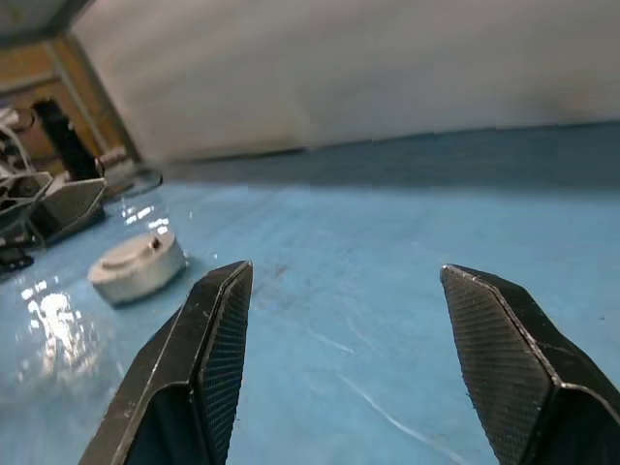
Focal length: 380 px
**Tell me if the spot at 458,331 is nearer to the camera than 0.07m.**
No

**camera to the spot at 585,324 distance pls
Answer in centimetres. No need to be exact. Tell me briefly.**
The range from the camera to the spot at 585,324 is 21cm.

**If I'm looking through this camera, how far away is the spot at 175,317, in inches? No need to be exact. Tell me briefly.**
Looking through the camera, the spot at 175,317 is about 3in away.

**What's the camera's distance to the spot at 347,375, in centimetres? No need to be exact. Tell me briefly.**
The spot at 347,375 lies at roughly 23cm from the camera.

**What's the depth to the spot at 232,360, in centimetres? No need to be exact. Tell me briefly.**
The distance from the camera to the spot at 232,360 is 8cm.

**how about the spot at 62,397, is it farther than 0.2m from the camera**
Yes

